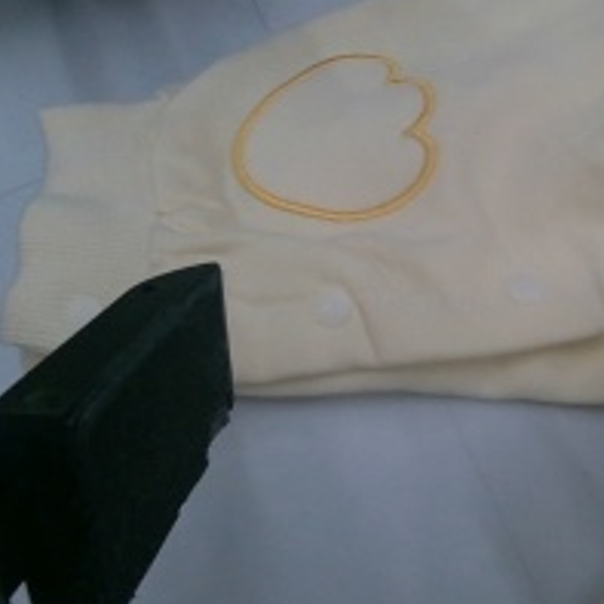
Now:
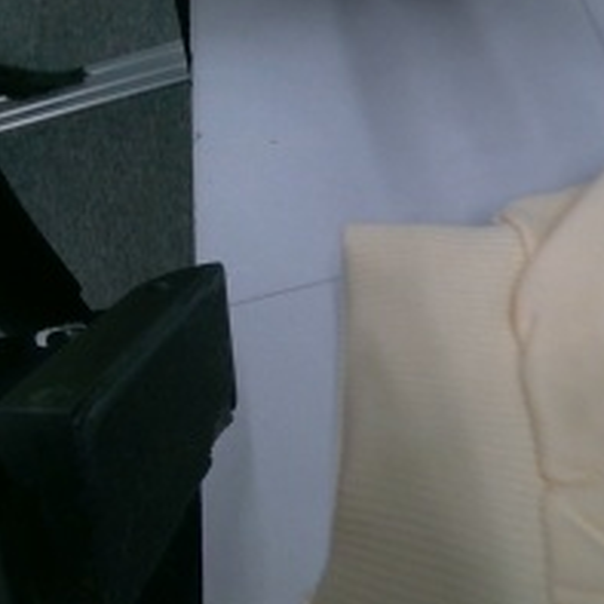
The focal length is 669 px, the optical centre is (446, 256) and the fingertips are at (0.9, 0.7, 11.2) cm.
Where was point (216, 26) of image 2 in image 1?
out of view
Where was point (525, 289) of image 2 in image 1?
[156, 122]
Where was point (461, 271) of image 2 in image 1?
[117, 123]
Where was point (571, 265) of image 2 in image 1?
[186, 104]
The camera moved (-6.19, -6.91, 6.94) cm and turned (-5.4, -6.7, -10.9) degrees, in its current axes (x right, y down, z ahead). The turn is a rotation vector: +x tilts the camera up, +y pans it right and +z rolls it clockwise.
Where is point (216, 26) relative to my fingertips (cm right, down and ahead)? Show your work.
Match in image 1: out of view, so can't triangulate
Depth ≈ 18.9 cm
Right of the camera = (x - centre x) · depth / focal length = (216 - 446) · 18.9 / 669 = -6.5 cm
Down from the camera = (y - centre y) · depth / focal length = (26 - 256) · 18.9 / 669 = -6.5 cm
Offset = (right, down, depth) - fingertips = (-6.5, -6.5, 18.9) - (0.9, 0.7, 11.2) = (-7.4, -7.2, 7.7) cm
Between the fingers? no
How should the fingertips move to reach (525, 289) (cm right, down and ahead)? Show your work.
Match in image 1: (156, 122)
Lens distortion: small
Without the rotation = (156, 122) rotated by (5.4, 6.7, 10.9) degrees = (274, 17)
Disparity in y = 17 - 289 = -272 px
Pixels from centre = 17 - 256 = -239 px
Depth = (focal length · move down - pixels from centre · move ahead) / disparity = (669 · (-6.91) - (-239) · 6.94) / (-272) = (-4622.79 - (-1658.66)) / (-272) = -2964.13 / (-272) = 10.9 cm
Right of the camera = (x - centre x) · depth / focal length = (525 - 446) · 10.9 / 669 = 1.3 cm
Down from the camera = (y - centre y) · depth / focal length = (289 - 256) · 10.9 / 669 = 0.5 cm
Offset = (right, down, depth) - fingertips = (1.3, 0.5, 10.9) - (0.9, 0.7, 11.2) = (0.4, -0.2, -0.3) cm
Between the fingers? yes
